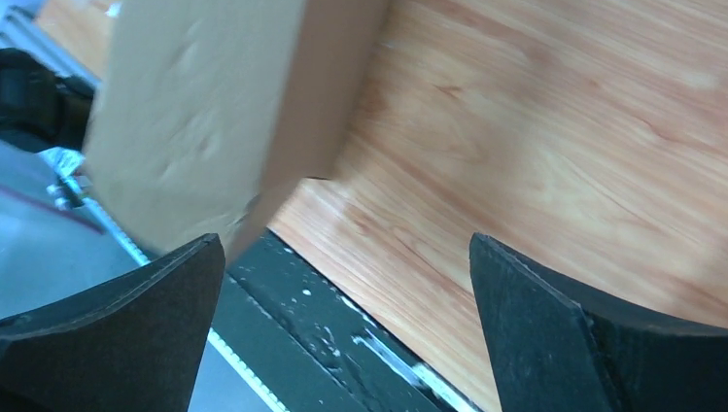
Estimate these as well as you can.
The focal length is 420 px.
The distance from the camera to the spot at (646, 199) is 12 in.
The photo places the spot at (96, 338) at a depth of 3 in.
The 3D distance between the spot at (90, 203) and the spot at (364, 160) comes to 14 in.
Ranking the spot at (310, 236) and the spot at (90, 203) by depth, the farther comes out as the spot at (90, 203).
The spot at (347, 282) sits 15 in from the camera.
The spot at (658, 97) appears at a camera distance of 12 in.
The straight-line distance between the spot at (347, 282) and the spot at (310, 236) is 2 in.
